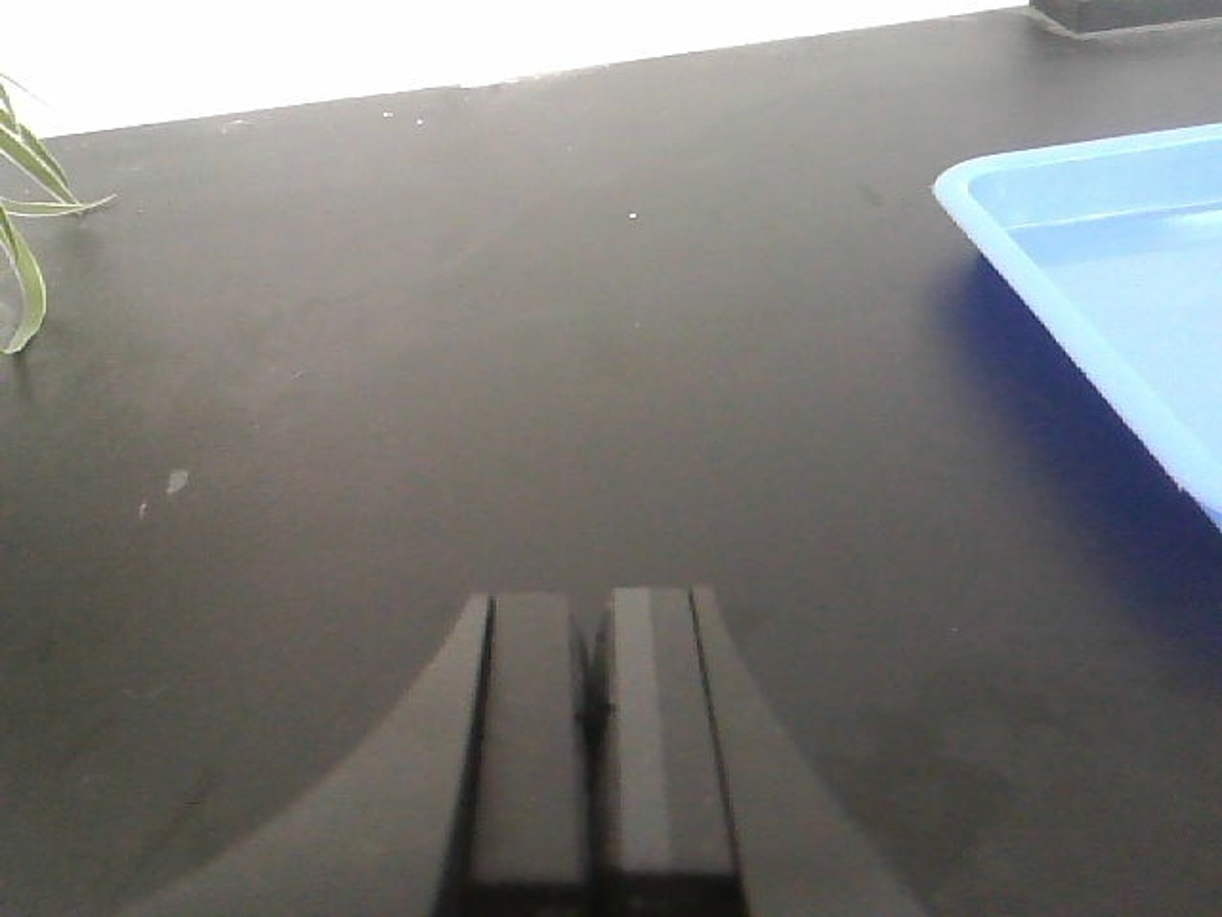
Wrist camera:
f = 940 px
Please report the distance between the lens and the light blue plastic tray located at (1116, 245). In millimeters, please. 415
